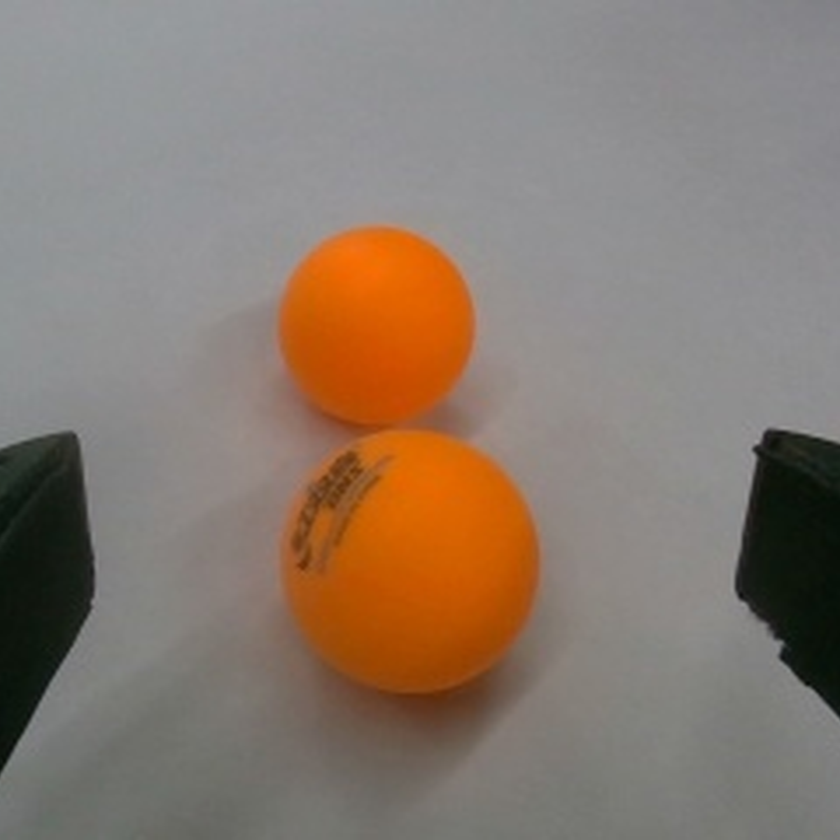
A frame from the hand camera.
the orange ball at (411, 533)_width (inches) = 1.5
